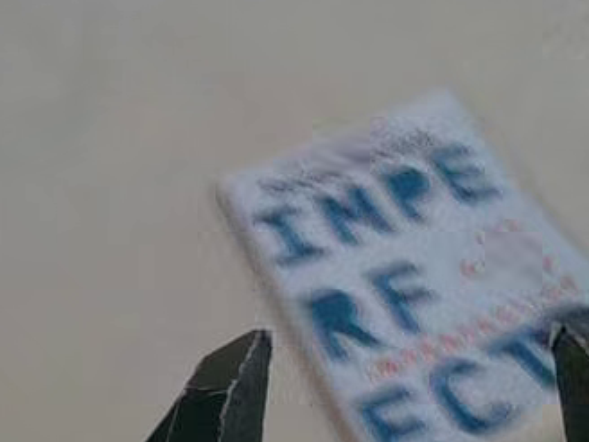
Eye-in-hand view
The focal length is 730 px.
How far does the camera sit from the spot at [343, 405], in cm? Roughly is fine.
Looks like 32cm.
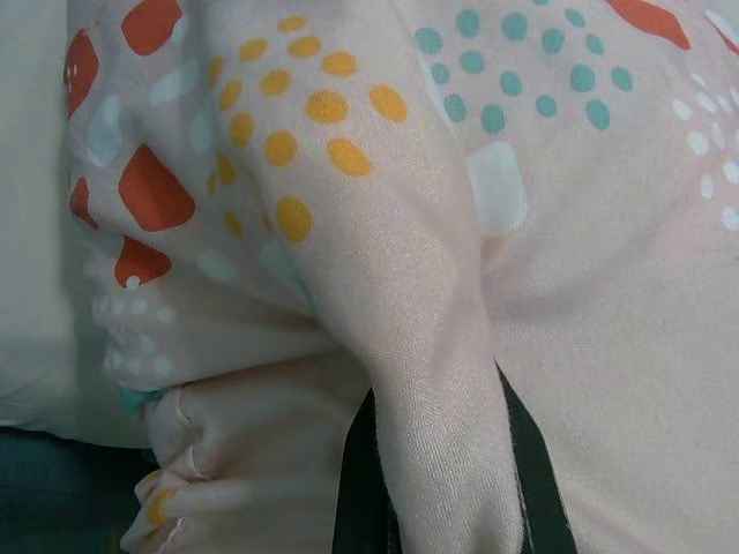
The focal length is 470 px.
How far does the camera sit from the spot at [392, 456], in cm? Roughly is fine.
Looks like 6cm.
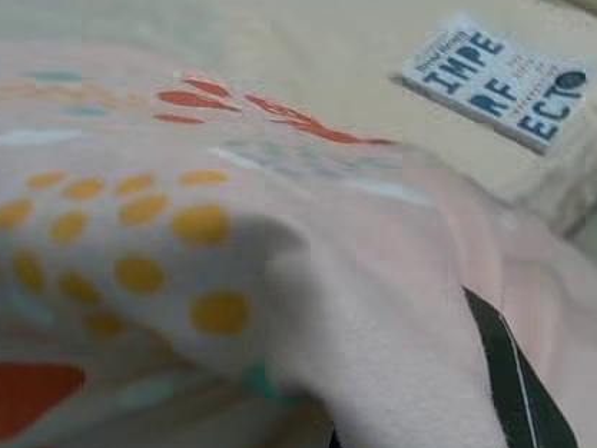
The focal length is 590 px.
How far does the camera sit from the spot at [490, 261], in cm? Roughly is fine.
Looks like 12cm.
